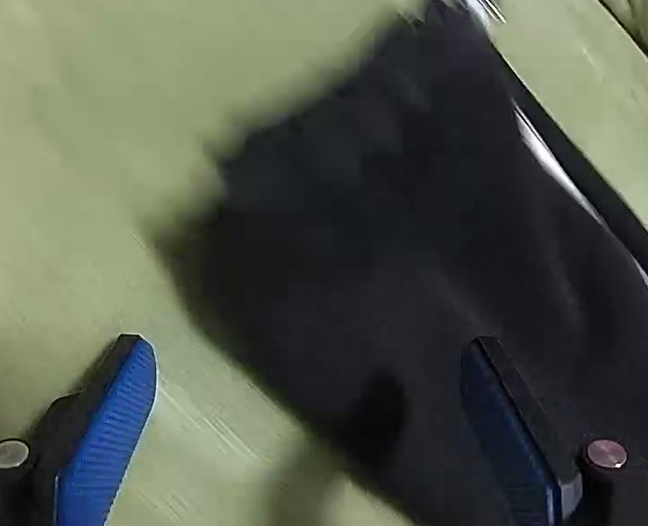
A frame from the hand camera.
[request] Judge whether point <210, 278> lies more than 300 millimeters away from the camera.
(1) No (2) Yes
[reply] 1
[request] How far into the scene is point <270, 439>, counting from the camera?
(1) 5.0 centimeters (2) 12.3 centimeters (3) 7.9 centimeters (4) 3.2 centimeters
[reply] 2
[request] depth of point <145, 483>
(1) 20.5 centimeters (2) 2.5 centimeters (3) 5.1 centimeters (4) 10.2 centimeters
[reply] 4
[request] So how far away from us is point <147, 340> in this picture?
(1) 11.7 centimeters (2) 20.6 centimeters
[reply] 1
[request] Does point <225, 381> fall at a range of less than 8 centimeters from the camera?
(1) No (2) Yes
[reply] 1
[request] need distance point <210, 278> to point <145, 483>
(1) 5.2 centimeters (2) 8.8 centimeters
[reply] 1
